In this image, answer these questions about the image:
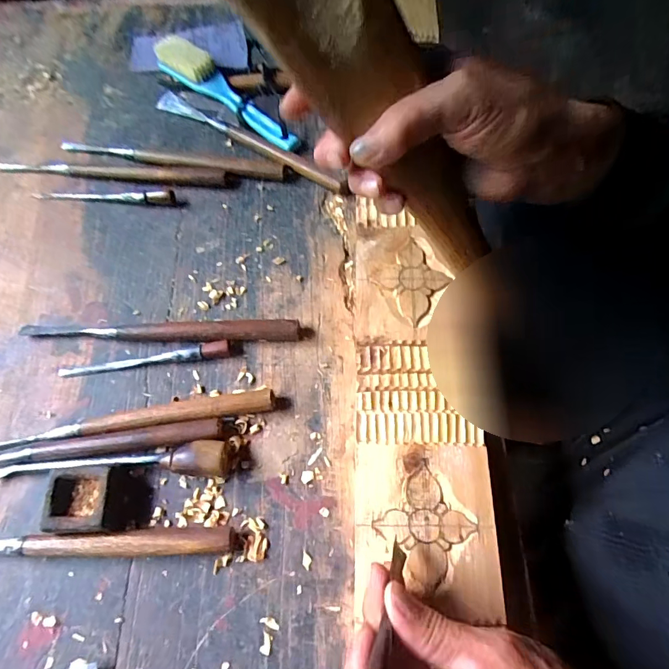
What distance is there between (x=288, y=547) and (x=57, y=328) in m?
0.291

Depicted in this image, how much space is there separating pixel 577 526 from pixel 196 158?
1.686 ft

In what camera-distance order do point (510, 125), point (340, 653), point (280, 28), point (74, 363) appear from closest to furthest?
point (280, 28), point (510, 125), point (340, 653), point (74, 363)

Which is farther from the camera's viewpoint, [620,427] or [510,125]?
[620,427]

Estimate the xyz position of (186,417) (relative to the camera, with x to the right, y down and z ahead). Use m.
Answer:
(-0.121, 0.068, 0.361)

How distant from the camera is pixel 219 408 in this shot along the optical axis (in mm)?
360

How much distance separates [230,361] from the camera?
395 millimetres

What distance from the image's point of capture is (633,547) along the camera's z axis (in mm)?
325

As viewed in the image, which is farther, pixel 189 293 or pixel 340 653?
pixel 189 293

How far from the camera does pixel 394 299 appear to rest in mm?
385

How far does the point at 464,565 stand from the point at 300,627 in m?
0.125

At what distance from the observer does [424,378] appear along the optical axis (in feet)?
1.156

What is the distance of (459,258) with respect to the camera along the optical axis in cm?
30.5

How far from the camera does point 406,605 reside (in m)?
0.225

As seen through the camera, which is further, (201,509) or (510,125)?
(201,509)

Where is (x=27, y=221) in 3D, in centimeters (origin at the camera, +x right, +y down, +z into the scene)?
(-32.4, -11.9, 46.9)

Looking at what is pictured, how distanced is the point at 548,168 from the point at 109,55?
0.586 m

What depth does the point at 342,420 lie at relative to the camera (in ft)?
1.204

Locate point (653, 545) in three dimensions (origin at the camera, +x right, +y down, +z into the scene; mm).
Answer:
(235, 156, 317)

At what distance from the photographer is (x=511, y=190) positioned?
0.894ft

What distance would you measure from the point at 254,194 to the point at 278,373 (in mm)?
208

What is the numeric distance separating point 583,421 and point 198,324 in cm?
37.6

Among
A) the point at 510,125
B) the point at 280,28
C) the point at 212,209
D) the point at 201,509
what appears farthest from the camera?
the point at 212,209
